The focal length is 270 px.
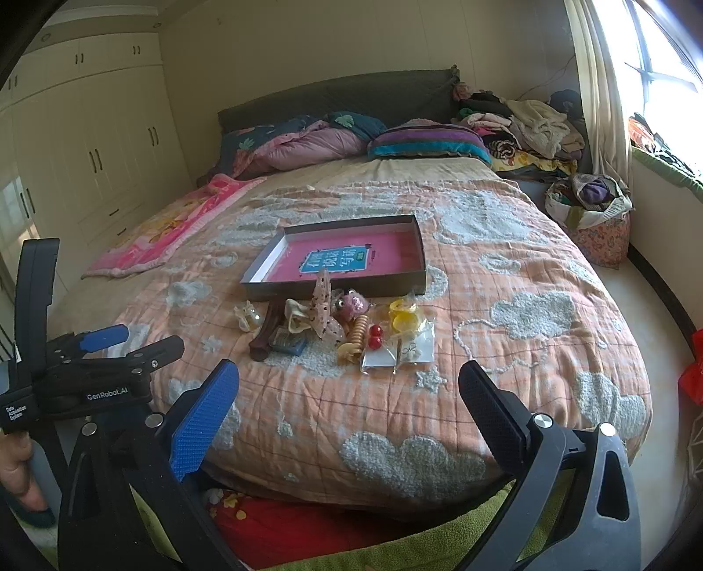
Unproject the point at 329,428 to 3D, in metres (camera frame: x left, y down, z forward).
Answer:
(0.022, 0.151, 0.263)

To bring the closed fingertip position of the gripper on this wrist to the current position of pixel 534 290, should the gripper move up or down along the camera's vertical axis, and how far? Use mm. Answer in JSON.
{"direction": "up", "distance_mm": 33}

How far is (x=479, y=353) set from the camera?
0.961 feet

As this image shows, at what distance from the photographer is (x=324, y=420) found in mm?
269

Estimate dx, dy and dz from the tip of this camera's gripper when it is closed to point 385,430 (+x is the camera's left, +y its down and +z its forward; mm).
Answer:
(-37, 112, 122)

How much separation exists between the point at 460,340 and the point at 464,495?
0.19m

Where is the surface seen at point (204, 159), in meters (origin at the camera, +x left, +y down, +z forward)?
(1.586, -1.411, 2.411)

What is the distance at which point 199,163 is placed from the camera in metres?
2.45

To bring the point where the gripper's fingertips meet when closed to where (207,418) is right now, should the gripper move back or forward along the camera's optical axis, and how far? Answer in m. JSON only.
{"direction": "back", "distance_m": 0.045}

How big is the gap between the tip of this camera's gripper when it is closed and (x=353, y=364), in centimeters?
20.1

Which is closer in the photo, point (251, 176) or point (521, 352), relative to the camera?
point (521, 352)

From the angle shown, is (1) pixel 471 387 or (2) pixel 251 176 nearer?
(1) pixel 471 387

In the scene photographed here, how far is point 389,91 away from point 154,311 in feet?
7.11

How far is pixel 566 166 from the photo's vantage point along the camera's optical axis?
120.8 cm

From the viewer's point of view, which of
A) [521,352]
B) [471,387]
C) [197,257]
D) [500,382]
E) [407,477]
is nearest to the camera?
[471,387]

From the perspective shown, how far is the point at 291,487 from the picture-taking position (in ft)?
0.85

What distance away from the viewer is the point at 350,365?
0.32 metres

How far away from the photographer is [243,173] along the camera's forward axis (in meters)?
1.43

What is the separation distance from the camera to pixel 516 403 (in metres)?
0.08

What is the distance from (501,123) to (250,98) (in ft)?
7.18

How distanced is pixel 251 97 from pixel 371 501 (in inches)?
113.38

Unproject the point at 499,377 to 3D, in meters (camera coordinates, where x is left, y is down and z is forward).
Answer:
(-0.171, 0.103, 0.262)

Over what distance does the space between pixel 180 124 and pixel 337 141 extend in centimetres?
223.5

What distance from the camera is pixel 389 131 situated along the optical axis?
1.27m

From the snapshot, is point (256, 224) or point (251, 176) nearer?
point (256, 224)

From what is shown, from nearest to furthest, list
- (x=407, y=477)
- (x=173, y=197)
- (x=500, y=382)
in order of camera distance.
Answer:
(x=407, y=477), (x=500, y=382), (x=173, y=197)

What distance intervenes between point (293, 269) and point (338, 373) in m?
0.26
